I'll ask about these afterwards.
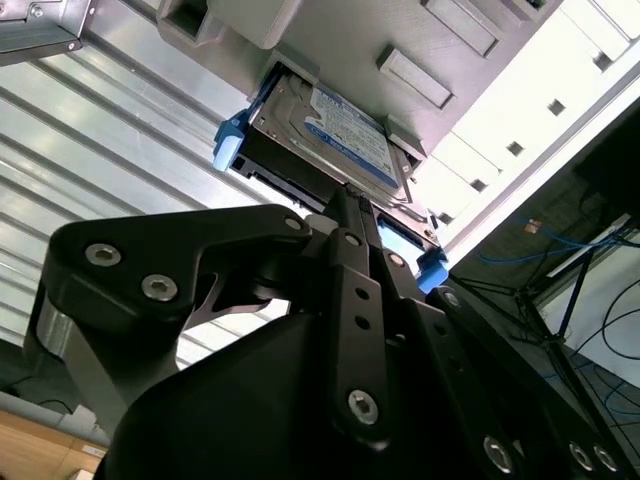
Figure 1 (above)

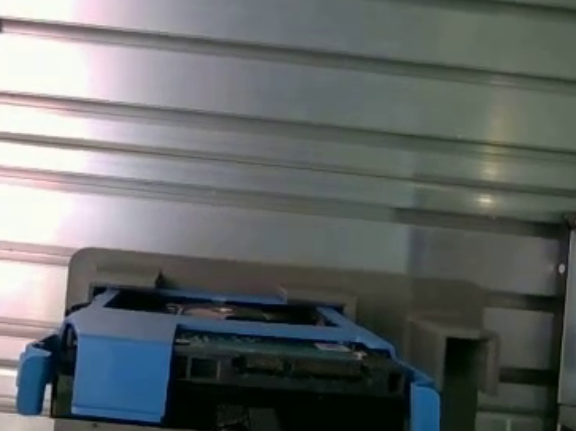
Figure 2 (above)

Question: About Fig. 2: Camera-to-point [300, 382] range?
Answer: 18.2 centimetres

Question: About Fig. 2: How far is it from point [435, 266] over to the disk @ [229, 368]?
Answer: 19.4 centimetres

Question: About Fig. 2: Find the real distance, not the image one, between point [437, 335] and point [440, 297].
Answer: 4.4 centimetres

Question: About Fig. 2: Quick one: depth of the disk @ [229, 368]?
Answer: 18.0 centimetres

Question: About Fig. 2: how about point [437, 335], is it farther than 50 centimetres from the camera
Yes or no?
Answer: no

